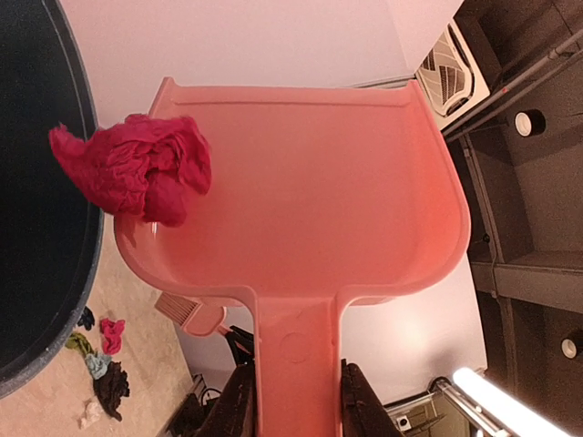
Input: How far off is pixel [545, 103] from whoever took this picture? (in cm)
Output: Close to 200.3cm.
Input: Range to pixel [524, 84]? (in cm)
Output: Pixel [524, 84] sits about 188.8cm away.
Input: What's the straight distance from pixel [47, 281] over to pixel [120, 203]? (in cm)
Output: About 9.4cm.
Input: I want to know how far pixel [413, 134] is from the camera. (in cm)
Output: Estimated at 15.6cm.
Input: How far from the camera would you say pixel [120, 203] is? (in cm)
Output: The depth is 10.8cm.
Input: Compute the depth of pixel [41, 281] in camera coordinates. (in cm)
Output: 14.5cm or so.
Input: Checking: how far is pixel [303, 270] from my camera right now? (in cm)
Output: About 13.4cm from the camera.
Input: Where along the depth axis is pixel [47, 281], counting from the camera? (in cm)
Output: Around 14.4cm.
